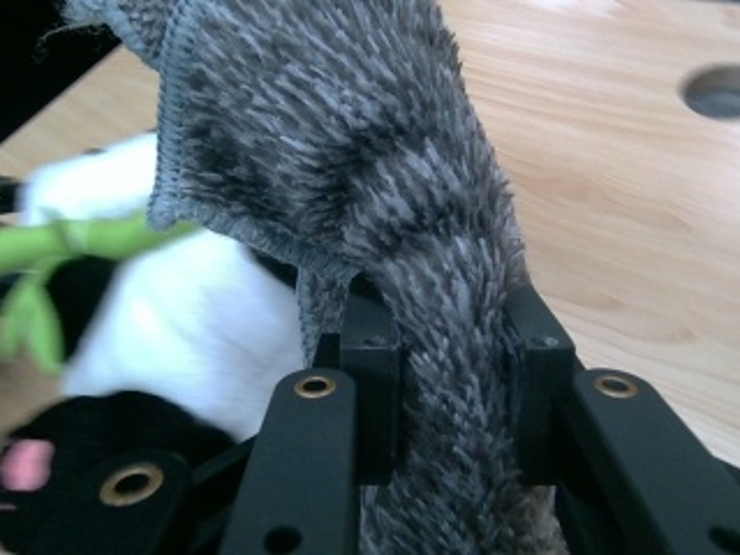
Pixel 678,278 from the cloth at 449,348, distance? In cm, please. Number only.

21.0

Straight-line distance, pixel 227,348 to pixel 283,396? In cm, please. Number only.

12.3

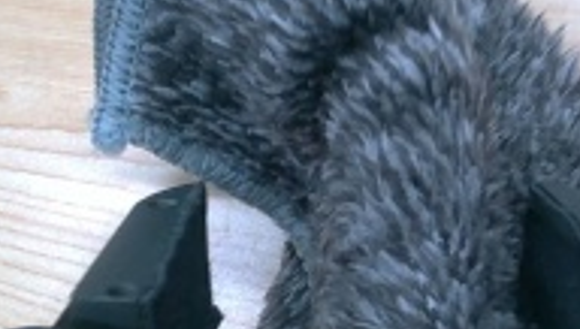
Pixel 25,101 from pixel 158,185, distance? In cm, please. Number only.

5.6

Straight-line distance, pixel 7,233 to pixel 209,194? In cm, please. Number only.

5.6

